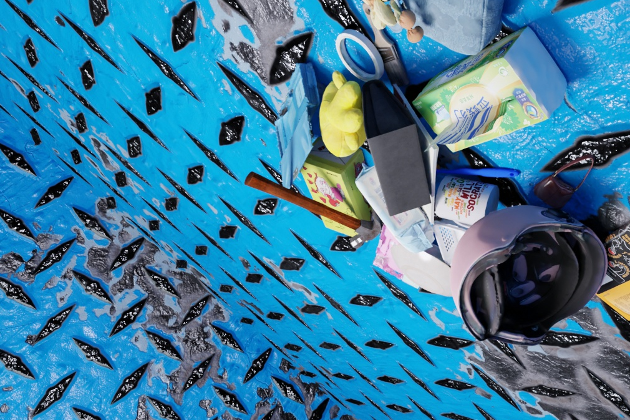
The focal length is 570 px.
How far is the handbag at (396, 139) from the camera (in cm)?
92.7
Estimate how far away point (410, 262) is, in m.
1.278
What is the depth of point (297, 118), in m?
1.064
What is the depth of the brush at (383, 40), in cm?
87.7
